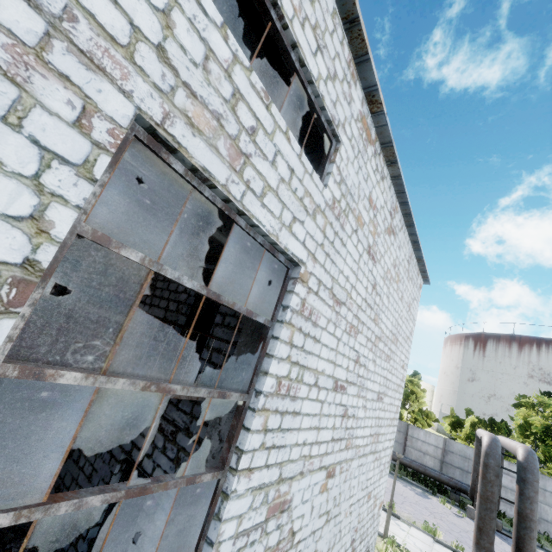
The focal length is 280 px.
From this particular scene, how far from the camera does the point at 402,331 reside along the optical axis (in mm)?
10672

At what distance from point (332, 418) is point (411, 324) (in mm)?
7768

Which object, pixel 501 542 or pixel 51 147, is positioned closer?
pixel 51 147

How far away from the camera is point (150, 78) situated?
7.43 ft

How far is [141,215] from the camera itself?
10352 millimetres

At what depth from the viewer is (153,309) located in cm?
749

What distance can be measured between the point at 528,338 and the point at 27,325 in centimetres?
9696

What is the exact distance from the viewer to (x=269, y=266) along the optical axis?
503 cm

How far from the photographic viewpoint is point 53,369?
204 cm

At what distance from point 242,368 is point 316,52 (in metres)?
5.13

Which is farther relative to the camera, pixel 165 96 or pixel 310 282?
pixel 310 282

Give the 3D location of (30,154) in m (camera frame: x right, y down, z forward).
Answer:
(-1.54, -0.76, 1.73)

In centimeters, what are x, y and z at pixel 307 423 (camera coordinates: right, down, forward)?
(58, 269, 505)

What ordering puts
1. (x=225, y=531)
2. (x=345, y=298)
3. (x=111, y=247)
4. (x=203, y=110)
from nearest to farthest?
(x=111, y=247) → (x=203, y=110) → (x=225, y=531) → (x=345, y=298)

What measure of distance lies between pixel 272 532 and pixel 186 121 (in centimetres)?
590

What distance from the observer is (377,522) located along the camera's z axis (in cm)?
1028

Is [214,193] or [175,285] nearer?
[214,193]

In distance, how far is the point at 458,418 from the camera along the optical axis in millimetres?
25250

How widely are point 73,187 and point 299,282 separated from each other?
313 cm

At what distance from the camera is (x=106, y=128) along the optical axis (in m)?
2.04

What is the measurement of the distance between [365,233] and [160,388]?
17.7 feet

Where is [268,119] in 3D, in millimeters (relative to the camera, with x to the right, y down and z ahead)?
(-92, -1959, 3453)

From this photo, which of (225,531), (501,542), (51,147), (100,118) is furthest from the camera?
(501,542)
